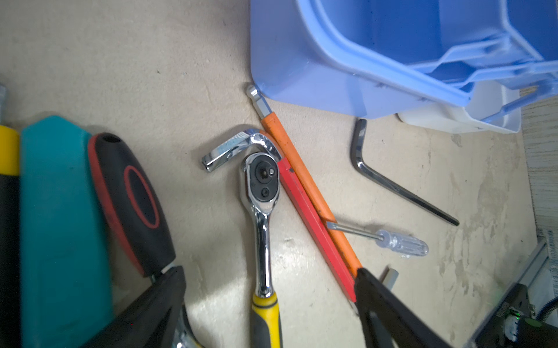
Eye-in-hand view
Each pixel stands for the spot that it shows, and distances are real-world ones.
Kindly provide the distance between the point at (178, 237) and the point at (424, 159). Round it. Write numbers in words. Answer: twenty-eight centimetres
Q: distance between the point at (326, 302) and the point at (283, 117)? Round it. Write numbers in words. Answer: fourteen centimetres
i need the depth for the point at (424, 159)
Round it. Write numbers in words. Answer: twenty-four centimetres
